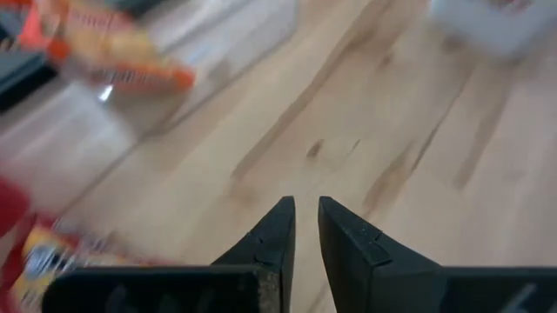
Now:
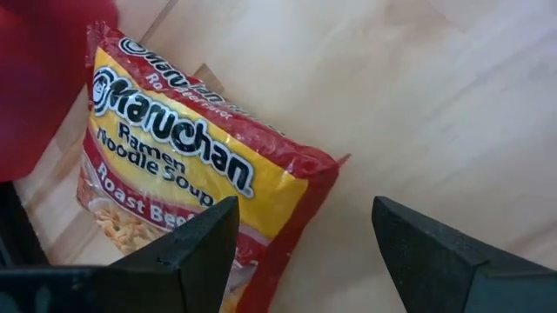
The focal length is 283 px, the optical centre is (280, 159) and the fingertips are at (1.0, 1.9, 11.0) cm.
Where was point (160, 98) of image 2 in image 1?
[92, 260]
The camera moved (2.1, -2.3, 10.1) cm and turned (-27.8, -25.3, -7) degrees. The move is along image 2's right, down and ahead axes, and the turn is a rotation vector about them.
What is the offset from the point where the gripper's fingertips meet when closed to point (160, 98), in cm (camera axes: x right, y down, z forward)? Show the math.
Match in image 1: (92, 260)
Lens distortion: small
With the camera's turn undone = (92, 260) rotated by (27.8, 25.3, 7) degrees = (242, 100)
Parallax in x = 242 − 160 = 82 px
Pixels from centre = 242 − 280 = -38 px
Depth = (focal length × move right − pixels from centre × move ahead) ÷ parallax = (283 × 2.1 − (-38) × 10.1) ÷ 82 = (594.3 − (-383.8)) ÷ 82 = 978.1 ÷ 82 = 11.9 cm
Right of the camera = (x − centre x) × depth ÷ focal length = (160 − 280) × 11.9 ÷ 283 = -5.0 cm
Down from the camera = (y − centre y) × depth ÷ focal length = (98 − 159) × 11.9 ÷ 283 = -2.6 cm
Offset = (right, down, depth) − fingertips = (-5.0, -2.6, 11.9) − (1.0, 1.9, 11.0) = (-6.0, -4.5, 0.9) cm
Between the fingers? no
